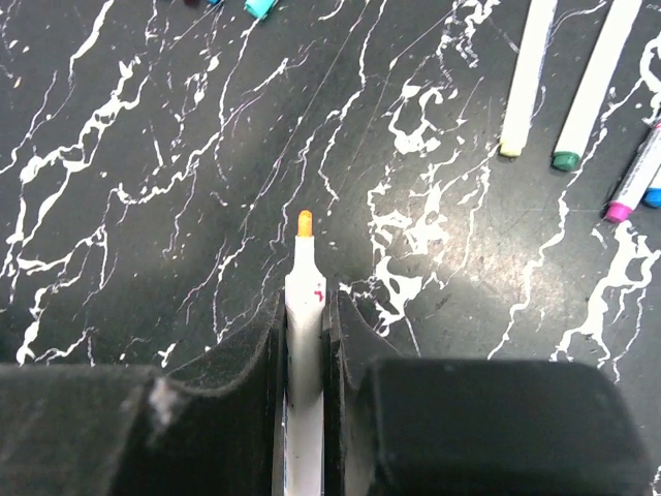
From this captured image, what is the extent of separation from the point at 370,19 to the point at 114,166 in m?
0.19

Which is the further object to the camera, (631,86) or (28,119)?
(28,119)

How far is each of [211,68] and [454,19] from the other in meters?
0.15

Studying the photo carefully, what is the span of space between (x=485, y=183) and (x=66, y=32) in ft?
0.96

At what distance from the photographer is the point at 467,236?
0.22m

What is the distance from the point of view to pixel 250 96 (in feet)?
0.82

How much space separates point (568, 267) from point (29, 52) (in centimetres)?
37.2

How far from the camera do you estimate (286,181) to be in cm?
24.2

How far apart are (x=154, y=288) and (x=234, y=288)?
5.4 centimetres

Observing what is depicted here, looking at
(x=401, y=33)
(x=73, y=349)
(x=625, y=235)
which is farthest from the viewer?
(x=73, y=349)

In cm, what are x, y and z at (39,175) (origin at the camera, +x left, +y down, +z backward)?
(19.9, -5.2, -27.4)

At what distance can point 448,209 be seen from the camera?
0.738 ft

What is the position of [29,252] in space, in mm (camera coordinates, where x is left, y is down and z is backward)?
(205, 1, -273)

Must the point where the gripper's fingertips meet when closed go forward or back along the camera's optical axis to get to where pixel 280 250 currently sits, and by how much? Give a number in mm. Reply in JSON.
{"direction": "forward", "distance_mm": 92}

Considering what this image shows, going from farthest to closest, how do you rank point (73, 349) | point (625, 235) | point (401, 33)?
point (73, 349) > point (401, 33) > point (625, 235)

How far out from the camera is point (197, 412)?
0.141 ft

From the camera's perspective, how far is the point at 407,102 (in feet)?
0.76

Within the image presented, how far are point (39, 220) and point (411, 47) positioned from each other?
0.870 feet

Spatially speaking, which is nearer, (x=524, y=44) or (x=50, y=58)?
(x=524, y=44)

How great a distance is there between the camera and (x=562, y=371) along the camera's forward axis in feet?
0.11

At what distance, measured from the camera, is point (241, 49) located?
0.825ft

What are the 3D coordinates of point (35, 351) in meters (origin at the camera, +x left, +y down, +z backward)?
(0.198, 0.067, -0.268)

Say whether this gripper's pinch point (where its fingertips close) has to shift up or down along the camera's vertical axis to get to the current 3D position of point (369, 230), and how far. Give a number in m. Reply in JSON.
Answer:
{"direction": "up", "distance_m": 0.029}

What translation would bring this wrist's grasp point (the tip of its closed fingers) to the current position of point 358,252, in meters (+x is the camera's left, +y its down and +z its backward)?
(-0.024, -0.016, -0.083)

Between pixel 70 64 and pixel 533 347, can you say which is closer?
pixel 533 347

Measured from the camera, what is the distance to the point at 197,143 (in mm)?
254

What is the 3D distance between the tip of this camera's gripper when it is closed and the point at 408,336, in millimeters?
97
